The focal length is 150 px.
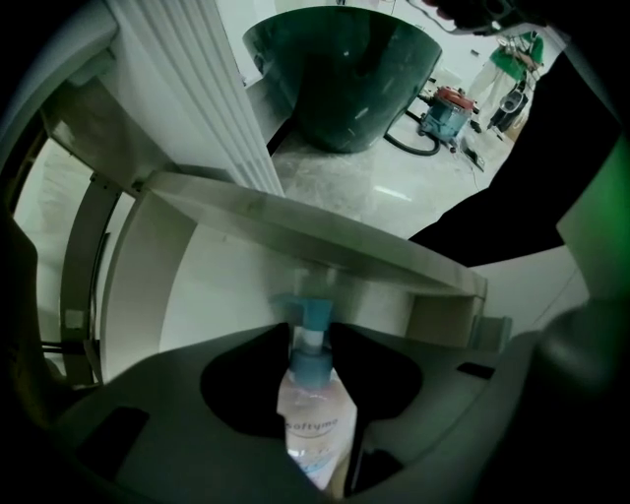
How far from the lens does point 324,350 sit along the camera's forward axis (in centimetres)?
9.4

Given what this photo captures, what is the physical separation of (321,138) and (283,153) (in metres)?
0.266

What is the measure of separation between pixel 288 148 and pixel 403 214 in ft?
2.541

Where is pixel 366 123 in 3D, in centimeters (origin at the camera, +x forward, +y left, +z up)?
(50.3, -22.7, 55.4)

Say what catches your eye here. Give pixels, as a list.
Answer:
- dark green basin (340,74)
- vacuum cleaner (449,103)

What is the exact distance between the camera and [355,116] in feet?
1.530

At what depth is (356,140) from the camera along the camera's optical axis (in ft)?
2.092

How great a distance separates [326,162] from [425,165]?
63.8 centimetres

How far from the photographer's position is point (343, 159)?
0.767 metres

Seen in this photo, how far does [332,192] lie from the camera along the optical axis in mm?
726

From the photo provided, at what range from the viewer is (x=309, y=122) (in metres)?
0.572

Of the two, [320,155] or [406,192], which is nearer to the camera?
[406,192]

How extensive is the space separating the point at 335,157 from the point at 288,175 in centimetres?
28.8

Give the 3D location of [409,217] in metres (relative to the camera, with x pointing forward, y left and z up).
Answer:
(0.674, -0.484, 0.178)

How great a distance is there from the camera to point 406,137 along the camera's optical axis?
2.587ft

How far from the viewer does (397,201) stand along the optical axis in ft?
2.278
